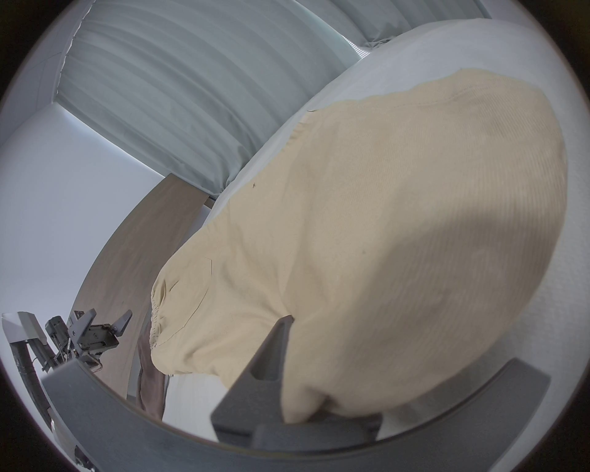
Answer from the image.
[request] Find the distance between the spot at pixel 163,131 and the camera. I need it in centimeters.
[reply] Around 81.5 cm
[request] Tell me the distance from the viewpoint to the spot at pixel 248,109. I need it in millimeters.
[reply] Around 807 mm
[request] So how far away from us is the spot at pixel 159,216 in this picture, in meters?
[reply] Around 0.857 m
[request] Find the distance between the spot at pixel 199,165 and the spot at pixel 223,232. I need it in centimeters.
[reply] Around 109.7 cm
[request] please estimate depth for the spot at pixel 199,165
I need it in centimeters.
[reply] Around 105.2 cm
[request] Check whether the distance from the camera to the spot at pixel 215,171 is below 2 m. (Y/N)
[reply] Y
